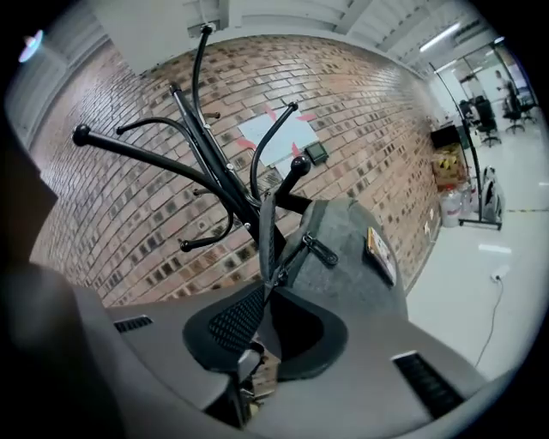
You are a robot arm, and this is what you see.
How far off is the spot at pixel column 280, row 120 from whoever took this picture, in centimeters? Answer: 21.1 cm or so.
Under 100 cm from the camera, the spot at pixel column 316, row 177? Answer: yes
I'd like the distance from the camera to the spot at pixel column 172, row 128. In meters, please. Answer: 0.393 m from the camera.
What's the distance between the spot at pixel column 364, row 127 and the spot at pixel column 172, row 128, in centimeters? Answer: About 99.5 cm.
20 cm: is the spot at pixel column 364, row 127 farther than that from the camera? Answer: yes
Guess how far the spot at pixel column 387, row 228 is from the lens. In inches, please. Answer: Depth: 25.0 in.
